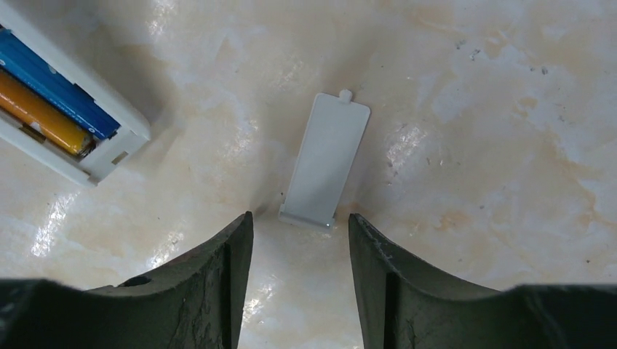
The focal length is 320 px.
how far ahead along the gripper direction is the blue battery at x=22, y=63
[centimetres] 2.2
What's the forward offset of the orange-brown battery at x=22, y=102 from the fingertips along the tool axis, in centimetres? 1.5
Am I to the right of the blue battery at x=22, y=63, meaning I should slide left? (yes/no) Yes.
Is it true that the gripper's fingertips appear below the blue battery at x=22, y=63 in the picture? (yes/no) Yes.
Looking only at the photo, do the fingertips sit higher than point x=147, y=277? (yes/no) Yes.
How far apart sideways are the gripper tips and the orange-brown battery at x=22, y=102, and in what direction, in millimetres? 102 to the left
